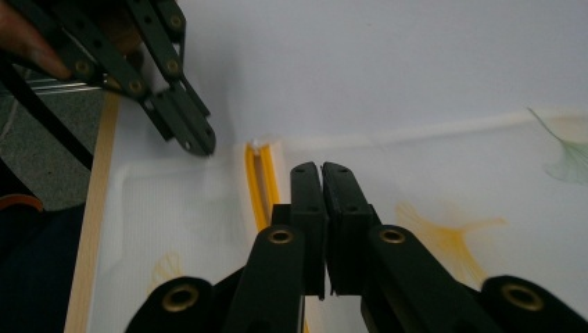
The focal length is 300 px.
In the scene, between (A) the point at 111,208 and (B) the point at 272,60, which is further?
(B) the point at 272,60

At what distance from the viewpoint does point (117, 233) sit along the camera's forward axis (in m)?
0.159

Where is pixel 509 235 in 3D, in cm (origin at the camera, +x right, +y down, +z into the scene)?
(12.1, 3.9, 16.7)

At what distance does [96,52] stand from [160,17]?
0.036m

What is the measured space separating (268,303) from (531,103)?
0.266 meters

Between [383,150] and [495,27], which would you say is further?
[495,27]

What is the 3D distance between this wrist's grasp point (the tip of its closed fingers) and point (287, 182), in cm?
6.9

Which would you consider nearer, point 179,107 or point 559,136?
point 179,107

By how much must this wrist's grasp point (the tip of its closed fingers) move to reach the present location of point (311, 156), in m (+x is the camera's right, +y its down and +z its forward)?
(0.002, -0.013, 0.078)

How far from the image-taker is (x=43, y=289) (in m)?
0.192

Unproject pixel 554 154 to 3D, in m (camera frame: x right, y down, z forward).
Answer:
(0.172, -0.008, 0.198)

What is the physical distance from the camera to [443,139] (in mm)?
201

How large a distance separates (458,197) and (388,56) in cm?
12.9

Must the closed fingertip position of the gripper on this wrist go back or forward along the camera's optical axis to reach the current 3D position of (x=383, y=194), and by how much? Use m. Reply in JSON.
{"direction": "forward", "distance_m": 0.065}

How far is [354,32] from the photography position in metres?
0.259

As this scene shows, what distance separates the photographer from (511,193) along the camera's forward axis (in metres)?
0.181

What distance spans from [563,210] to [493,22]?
0.620 ft

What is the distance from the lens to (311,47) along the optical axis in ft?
0.807

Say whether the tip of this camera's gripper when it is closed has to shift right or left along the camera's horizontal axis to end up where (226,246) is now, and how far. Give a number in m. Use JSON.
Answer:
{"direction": "left", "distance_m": 0.044}

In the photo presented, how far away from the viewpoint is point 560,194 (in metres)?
0.182

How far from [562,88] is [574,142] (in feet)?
0.187

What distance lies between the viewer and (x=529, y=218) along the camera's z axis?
0.173 metres

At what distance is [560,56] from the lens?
0.256m

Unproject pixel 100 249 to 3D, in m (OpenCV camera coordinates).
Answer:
(-0.100, 0.043, 0.155)

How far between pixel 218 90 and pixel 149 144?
61 mm
